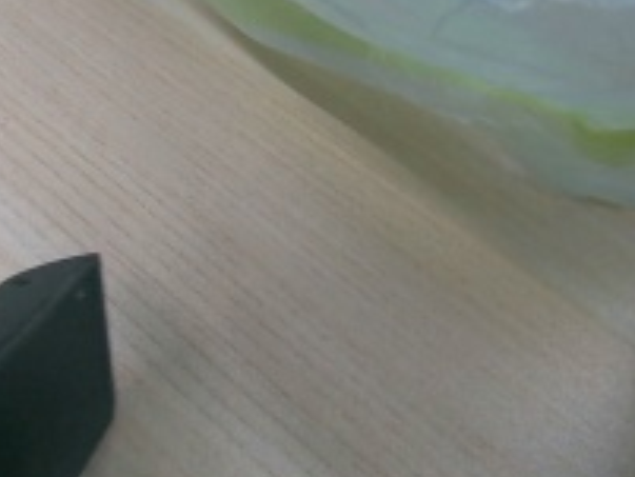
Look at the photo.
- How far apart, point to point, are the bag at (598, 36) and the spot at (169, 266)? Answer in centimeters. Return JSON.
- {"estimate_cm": 7.6}
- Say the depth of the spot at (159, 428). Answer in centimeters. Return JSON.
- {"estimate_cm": 10.1}
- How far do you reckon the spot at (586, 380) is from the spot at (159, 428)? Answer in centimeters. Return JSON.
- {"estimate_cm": 6.4}
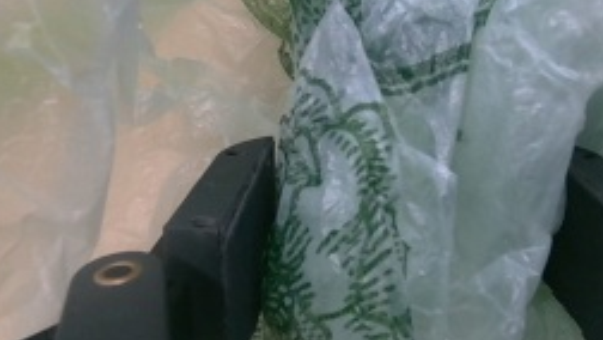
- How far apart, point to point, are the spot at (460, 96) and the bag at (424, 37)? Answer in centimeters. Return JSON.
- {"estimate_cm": 1.1}
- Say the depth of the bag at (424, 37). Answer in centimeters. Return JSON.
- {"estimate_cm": 7.7}
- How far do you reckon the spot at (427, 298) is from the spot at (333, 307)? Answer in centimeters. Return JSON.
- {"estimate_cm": 1.4}
